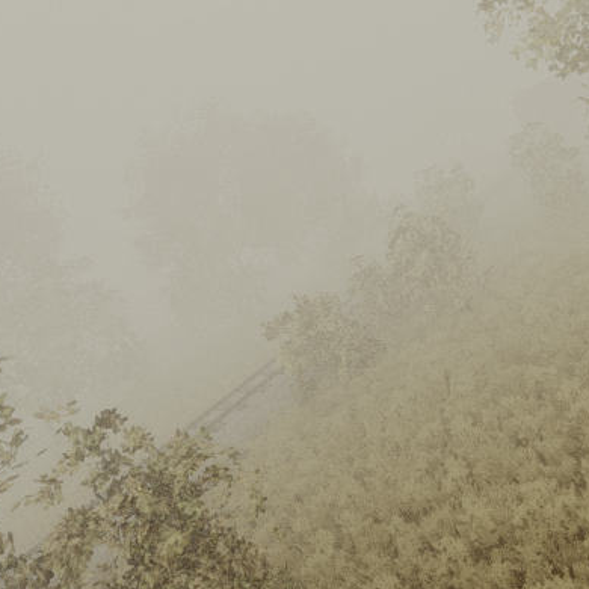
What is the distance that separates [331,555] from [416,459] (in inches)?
94.2

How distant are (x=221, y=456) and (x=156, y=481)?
7740 millimetres

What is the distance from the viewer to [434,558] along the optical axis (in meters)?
7.47

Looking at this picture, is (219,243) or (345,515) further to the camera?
(219,243)

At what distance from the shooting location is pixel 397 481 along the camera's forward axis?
969 cm

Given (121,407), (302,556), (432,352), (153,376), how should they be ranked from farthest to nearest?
(153,376) → (121,407) → (432,352) → (302,556)

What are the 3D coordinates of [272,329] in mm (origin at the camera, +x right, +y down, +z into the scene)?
(-593, 1015, 15992)

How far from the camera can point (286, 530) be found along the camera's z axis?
442 inches

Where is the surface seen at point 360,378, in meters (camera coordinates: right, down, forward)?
(2.04, 2.39, 14.70)

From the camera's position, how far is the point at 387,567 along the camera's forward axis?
802 cm

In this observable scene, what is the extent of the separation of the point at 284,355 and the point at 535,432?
8.25 meters

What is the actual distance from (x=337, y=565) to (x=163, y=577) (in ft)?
9.38

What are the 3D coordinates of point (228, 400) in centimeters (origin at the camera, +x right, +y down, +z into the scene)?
(-233, 387, 1967)

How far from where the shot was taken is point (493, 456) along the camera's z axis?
8.41m

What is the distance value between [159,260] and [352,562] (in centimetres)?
2635

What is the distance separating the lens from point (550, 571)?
6.32 m

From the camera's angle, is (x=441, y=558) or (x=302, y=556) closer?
(x=441, y=558)

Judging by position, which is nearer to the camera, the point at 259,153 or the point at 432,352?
the point at 432,352

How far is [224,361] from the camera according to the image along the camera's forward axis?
2730cm

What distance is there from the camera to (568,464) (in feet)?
25.5

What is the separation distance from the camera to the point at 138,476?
8.11 metres

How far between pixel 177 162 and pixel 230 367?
536 inches

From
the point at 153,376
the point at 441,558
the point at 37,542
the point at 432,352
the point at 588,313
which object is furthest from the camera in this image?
the point at 153,376
